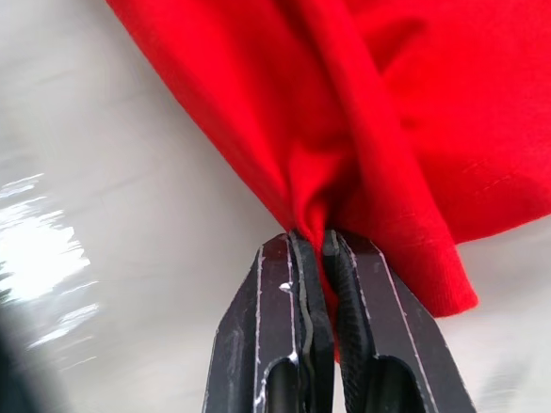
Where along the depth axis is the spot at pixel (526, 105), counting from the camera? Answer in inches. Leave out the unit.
3.7
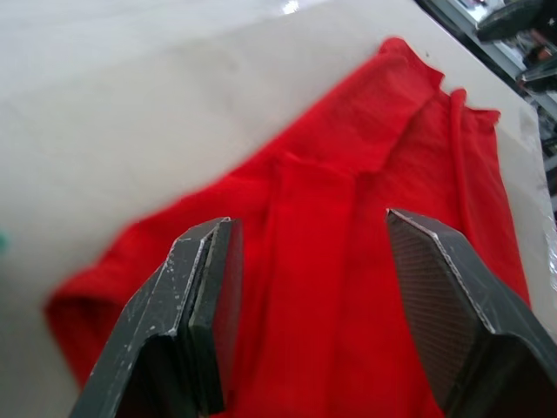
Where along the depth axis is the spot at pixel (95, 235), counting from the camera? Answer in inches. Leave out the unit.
4.7
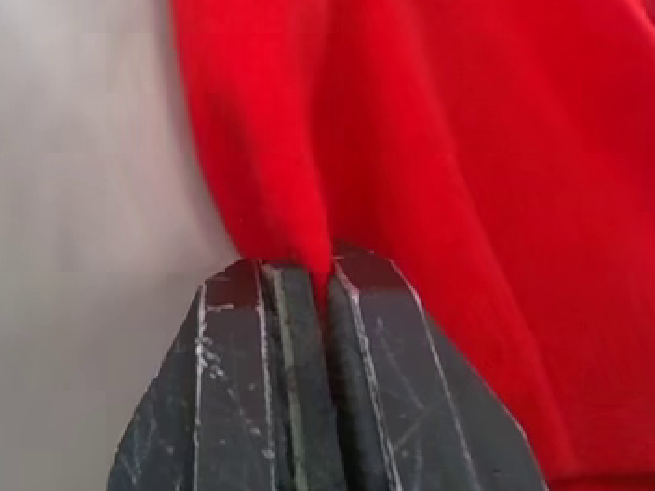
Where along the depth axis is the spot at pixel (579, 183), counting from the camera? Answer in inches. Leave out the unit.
5.1
